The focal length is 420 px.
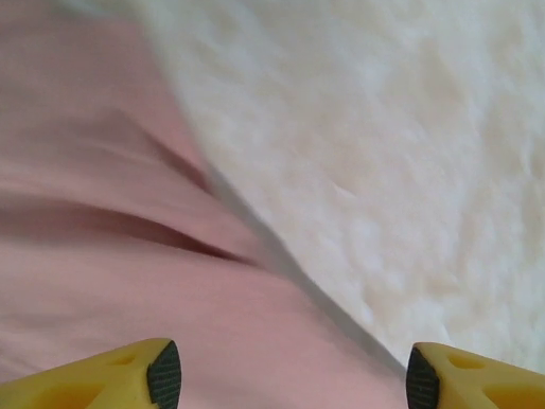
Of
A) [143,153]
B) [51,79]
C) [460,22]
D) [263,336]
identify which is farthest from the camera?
[460,22]

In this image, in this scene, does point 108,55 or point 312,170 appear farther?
point 312,170

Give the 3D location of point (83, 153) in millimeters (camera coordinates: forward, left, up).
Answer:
(166, 74, 20)

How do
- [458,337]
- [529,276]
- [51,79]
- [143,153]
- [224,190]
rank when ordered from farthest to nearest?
1. [529,276]
2. [458,337]
3. [224,190]
4. [143,153]
5. [51,79]

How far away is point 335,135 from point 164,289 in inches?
4.67

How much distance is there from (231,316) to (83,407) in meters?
0.140

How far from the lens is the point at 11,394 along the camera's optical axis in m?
0.068

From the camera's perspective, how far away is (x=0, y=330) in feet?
0.528

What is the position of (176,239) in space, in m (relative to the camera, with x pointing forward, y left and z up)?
(0.191, 0.043, -0.016)

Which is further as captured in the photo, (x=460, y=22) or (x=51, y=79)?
(x=460, y=22)

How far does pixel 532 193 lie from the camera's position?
13.41 inches

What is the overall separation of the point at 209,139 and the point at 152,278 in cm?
6.7

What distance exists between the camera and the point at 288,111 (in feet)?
0.689

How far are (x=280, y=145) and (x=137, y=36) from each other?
0.081 meters

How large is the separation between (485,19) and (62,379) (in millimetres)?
312

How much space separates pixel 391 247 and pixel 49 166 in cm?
19.5

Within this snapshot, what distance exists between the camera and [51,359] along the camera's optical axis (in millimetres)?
172

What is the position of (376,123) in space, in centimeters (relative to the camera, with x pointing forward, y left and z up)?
(24.1, -6.1, 4.7)

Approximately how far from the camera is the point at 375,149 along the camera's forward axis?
243 millimetres

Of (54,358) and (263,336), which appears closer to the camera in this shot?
(54,358)

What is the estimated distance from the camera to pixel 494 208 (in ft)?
1.035

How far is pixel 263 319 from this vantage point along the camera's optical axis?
220 millimetres

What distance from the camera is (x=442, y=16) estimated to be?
254 millimetres
